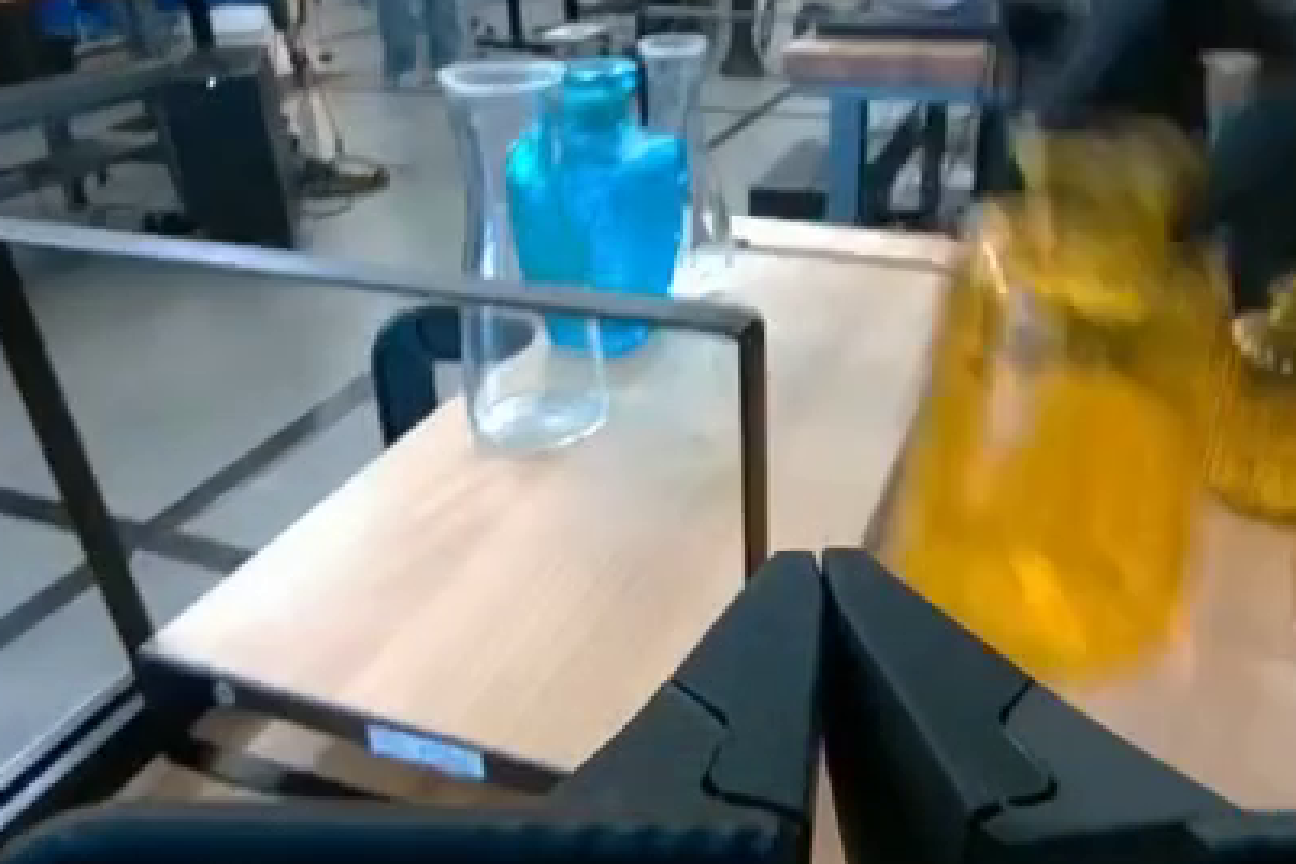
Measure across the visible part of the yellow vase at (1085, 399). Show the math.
Physical size ~ 5.5 cm
Opposite edges: (934, 373), (1207, 420)
Size in pixels = sqrt((1207 - 934)**2 + (420 - 373)**2) = 277 px
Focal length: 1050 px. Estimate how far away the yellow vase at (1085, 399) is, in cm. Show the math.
Depth = focal length * physical size / size in pixels = 1050 * 5.5 / 277 = 20.8 cm
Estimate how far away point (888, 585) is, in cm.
9.3
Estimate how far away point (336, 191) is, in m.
3.799
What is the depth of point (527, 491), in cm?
40.0
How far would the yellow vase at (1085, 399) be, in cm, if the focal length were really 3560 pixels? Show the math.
Depth = focal length * physical size / size in pixels = 3560 * 5.5 / 277 = 70.7 cm
